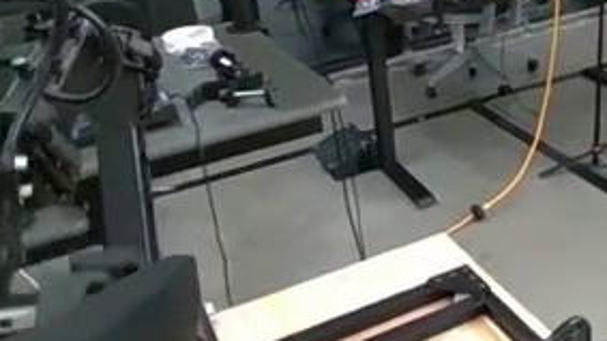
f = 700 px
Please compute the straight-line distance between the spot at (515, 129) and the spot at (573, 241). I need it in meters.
Close to 0.96 m.

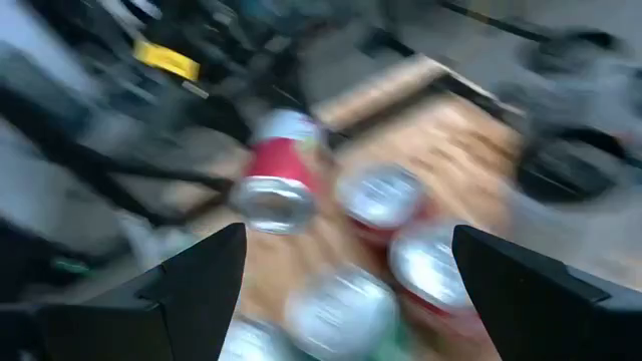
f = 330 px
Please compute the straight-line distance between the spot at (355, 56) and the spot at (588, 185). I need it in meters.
Close to 2.87 m.

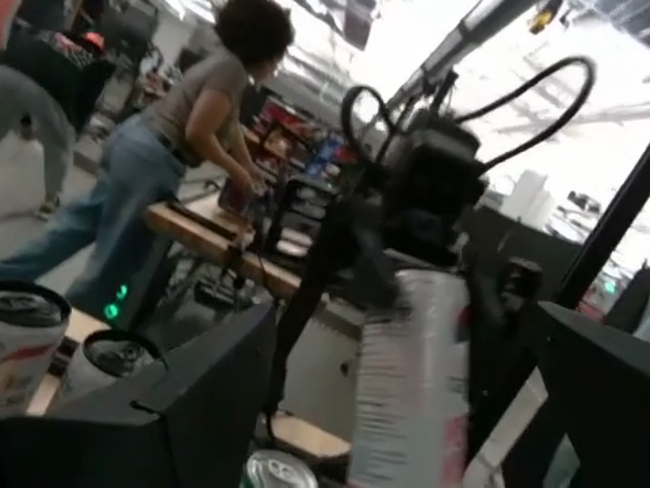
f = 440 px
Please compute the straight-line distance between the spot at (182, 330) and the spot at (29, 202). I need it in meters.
Close to 1.59 m.

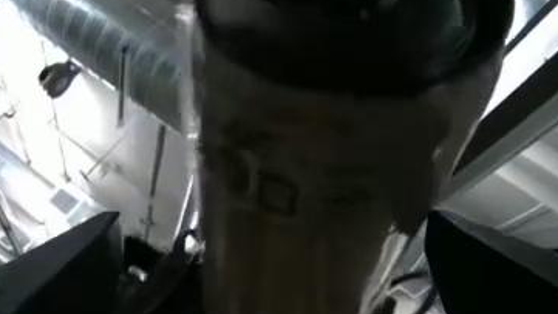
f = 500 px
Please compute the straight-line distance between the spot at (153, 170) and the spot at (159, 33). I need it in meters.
Close to 1.85 m.

